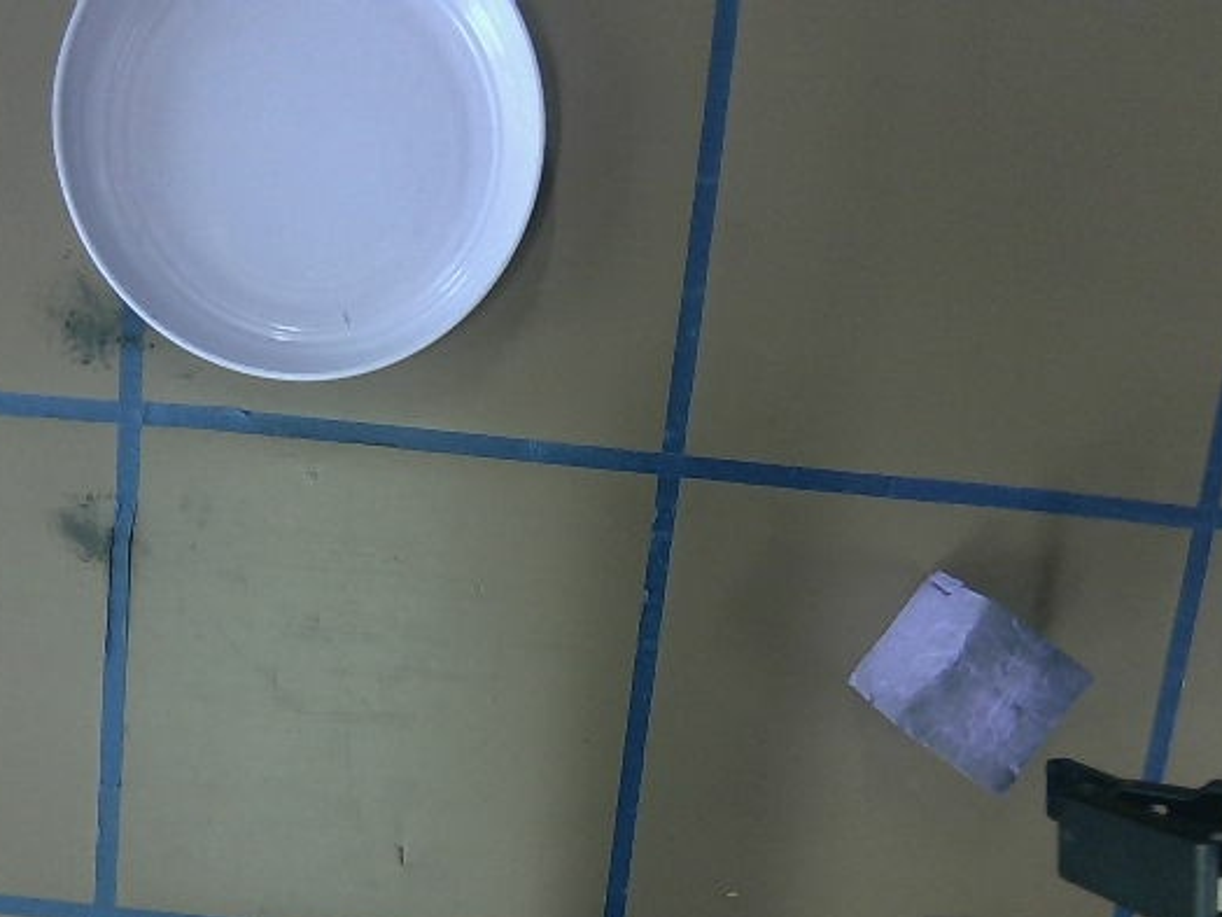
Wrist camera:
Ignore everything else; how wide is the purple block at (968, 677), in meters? I'd say 0.08 m.
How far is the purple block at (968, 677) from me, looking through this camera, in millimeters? 431 mm from the camera.
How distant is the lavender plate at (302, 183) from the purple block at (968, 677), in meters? Just about 0.34 m.
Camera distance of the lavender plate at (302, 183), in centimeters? 46 cm from the camera.
